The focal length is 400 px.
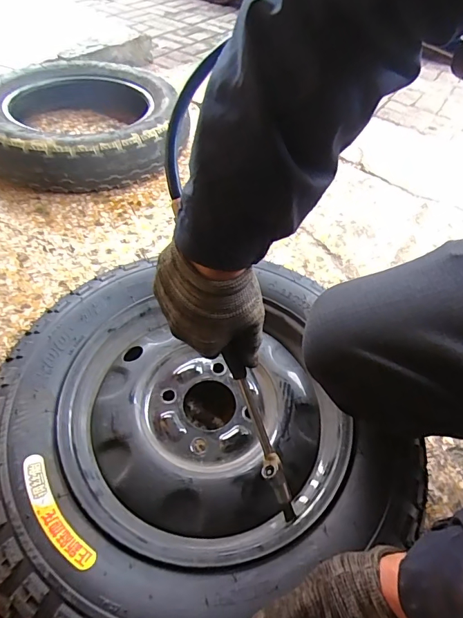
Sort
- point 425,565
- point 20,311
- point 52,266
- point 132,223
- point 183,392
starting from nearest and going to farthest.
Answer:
1. point 425,565
2. point 183,392
3. point 20,311
4. point 52,266
5. point 132,223

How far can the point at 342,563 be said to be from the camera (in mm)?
331

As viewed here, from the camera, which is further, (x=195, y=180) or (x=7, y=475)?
(x=7, y=475)

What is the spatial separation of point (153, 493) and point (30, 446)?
0.427 feet

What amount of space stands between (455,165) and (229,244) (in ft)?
5.514

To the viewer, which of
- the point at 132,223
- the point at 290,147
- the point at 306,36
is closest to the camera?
the point at 306,36

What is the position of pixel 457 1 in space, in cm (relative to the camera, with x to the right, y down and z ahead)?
(11.5, -15.7, 19.3)

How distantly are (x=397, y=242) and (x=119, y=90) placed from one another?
790 mm

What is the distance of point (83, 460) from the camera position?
428mm

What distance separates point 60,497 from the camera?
38.5 cm

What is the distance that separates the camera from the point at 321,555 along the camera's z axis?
1.208 ft

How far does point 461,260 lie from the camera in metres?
0.348

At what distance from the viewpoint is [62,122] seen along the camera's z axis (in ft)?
3.353

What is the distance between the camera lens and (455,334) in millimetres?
324

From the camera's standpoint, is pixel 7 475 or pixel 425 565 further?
pixel 7 475

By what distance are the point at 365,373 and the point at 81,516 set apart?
0.937ft

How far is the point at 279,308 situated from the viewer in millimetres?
555

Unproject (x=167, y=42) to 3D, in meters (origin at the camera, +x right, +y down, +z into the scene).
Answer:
(-0.346, -1.441, 2.080)

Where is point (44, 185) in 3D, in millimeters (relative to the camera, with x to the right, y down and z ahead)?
(-376, -249, 797)

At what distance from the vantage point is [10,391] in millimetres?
438

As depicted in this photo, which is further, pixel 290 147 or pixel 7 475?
pixel 7 475

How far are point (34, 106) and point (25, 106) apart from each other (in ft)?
0.070

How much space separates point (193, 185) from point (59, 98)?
95.4 centimetres
